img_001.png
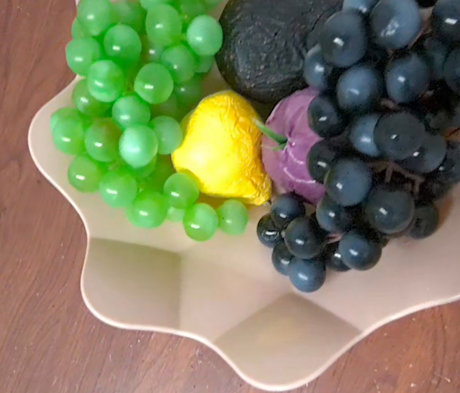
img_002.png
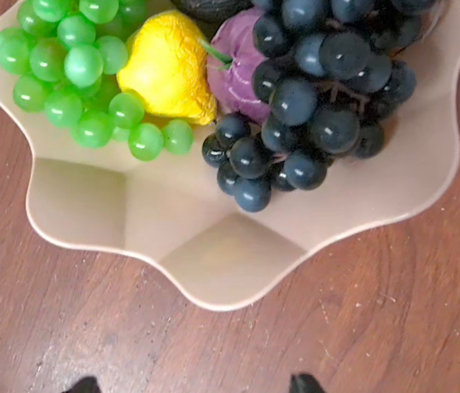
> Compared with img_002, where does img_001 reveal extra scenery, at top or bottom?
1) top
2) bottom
1)
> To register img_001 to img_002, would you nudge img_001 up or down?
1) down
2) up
2)
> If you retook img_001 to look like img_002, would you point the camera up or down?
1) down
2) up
1)
